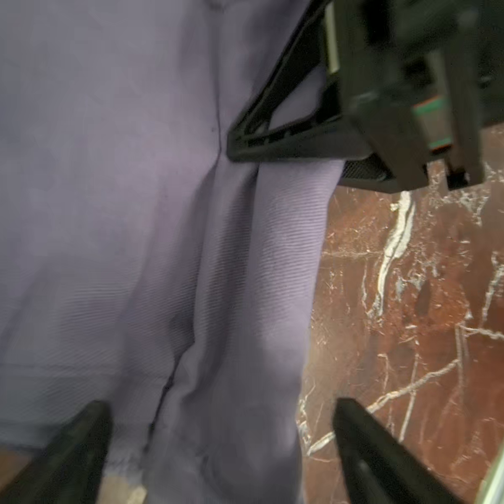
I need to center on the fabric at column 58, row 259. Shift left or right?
left
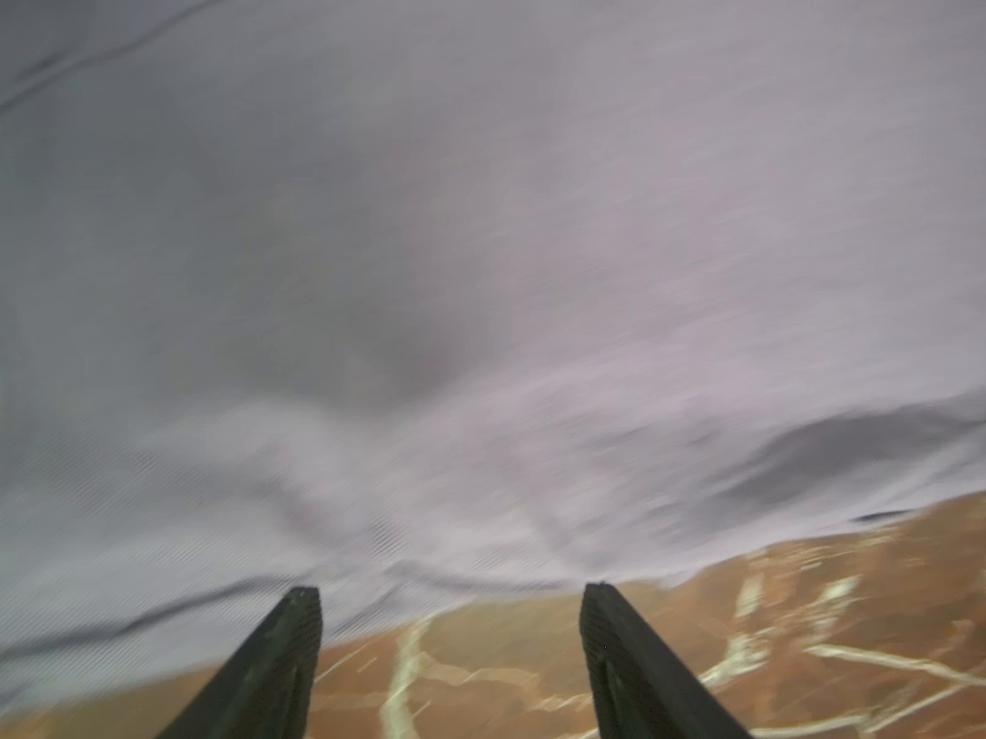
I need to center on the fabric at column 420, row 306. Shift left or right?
left
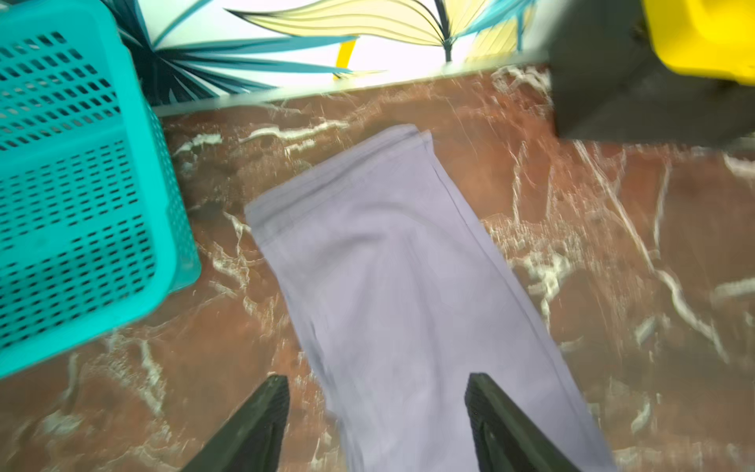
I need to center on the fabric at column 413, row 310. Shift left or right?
right
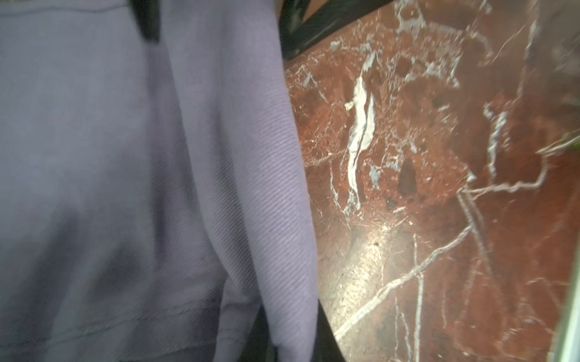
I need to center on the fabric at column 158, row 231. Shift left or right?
left
